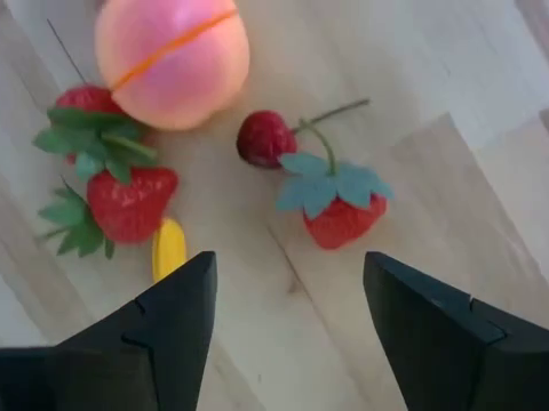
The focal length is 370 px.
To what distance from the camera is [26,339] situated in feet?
0.554

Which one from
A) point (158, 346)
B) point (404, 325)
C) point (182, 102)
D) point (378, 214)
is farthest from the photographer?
point (378, 214)

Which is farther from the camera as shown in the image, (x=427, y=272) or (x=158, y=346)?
(x=427, y=272)

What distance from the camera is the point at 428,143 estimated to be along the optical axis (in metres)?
0.156

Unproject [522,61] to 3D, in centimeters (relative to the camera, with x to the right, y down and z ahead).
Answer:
(10.0, -5.9, 15.2)

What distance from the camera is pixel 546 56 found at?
0.152m

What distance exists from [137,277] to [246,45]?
108 millimetres

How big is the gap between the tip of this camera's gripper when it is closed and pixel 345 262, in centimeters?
5.8

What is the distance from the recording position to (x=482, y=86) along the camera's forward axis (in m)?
0.153

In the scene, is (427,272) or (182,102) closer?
(182,102)

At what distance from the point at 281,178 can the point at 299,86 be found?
0.129 ft

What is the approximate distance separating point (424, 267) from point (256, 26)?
124mm

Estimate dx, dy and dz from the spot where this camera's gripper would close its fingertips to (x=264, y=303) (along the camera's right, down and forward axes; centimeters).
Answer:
(-1.2, 2.5, 5.5)

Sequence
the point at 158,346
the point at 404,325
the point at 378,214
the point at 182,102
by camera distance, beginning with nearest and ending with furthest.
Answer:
1. the point at 158,346
2. the point at 404,325
3. the point at 182,102
4. the point at 378,214

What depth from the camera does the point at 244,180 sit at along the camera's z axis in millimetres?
160

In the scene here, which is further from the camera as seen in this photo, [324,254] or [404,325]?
[324,254]

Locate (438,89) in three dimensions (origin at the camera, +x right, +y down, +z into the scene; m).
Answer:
(0.067, -0.048, 0.154)

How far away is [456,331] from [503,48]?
13.5cm

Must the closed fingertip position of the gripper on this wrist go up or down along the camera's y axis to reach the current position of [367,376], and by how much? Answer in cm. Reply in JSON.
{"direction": "down", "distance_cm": 5.8}

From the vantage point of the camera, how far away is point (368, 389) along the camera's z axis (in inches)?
6.57

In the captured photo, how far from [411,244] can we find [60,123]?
144 millimetres

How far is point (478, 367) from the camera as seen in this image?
6.2 cm

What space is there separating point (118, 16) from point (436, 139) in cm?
12.7

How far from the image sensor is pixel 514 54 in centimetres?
15.2

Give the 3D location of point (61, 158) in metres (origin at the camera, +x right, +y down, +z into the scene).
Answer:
(-0.094, -0.021, 0.160)

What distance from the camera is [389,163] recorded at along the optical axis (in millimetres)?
157

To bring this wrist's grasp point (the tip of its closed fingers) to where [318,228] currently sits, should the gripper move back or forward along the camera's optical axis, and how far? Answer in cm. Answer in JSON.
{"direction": "forward", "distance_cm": 3.8}
